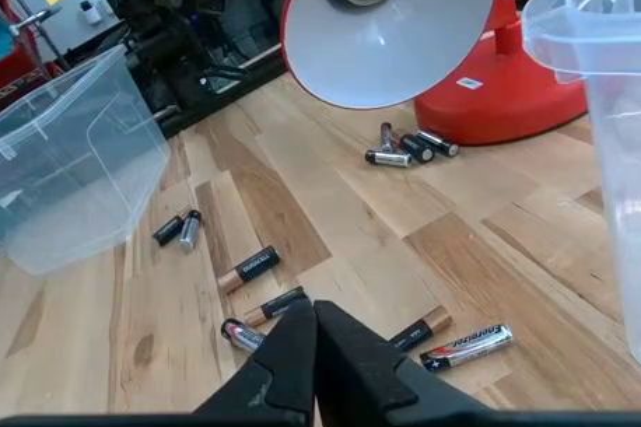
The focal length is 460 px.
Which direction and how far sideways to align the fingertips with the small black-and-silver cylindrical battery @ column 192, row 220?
Left by 0.088 m
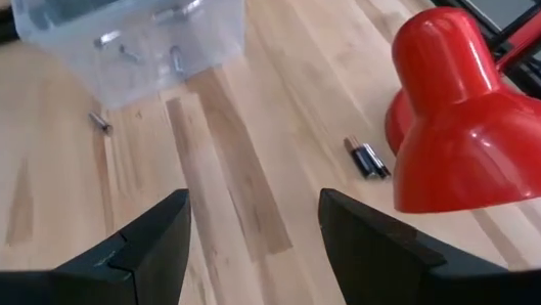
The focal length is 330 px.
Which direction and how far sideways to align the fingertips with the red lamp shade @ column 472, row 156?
Right by 0.134 m
